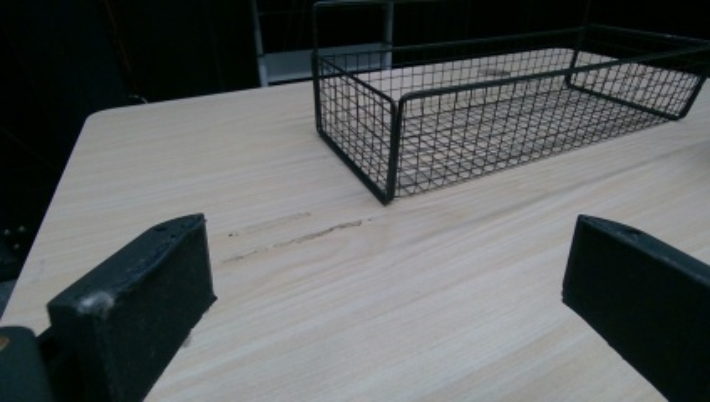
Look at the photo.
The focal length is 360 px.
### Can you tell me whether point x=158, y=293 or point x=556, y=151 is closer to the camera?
point x=158, y=293

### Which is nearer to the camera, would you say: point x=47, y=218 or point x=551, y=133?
point x=47, y=218

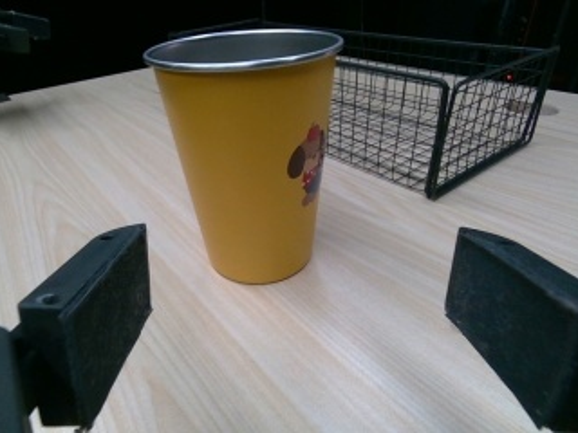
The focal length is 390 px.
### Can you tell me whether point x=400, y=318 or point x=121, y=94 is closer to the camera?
point x=400, y=318

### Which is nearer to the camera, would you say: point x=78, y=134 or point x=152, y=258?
point x=152, y=258

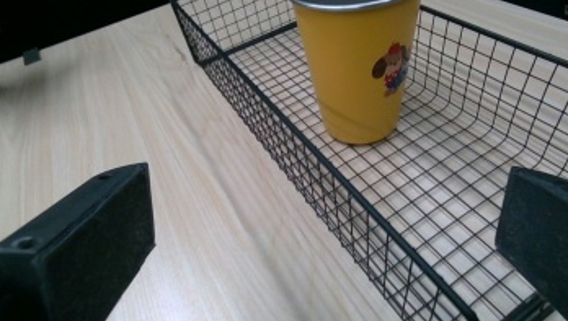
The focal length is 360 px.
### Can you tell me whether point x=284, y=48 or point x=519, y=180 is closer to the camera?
point x=519, y=180

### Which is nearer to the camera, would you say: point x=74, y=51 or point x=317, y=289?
point x=317, y=289

